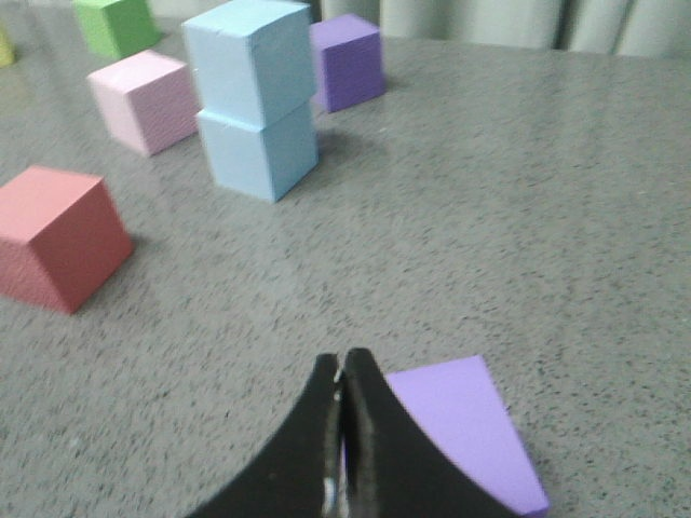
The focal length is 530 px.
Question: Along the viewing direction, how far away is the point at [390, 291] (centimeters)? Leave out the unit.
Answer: 32.3

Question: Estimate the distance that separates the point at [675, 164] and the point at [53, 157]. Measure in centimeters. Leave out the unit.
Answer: 51.0

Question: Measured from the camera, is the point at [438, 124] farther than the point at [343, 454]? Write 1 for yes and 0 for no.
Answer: 1

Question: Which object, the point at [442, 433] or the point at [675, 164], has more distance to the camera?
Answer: point at [675, 164]

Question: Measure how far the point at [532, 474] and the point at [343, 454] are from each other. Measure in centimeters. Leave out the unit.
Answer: 10.3

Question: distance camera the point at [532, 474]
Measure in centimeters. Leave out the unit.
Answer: 17.6

